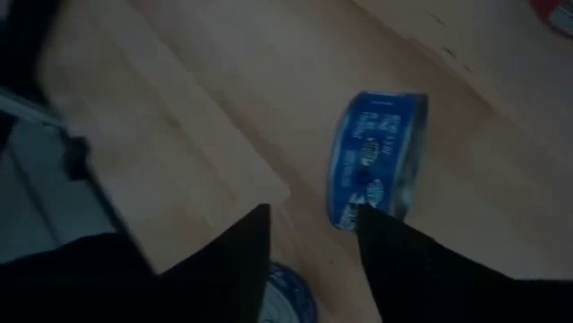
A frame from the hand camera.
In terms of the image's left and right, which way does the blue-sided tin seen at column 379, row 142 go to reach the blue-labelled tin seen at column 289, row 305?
Left.
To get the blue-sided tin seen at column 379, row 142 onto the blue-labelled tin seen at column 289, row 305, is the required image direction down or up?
Down.
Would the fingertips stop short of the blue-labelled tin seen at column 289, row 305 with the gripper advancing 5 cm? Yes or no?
Yes.
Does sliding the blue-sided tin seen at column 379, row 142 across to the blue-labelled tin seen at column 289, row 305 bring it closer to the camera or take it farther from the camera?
Farther.
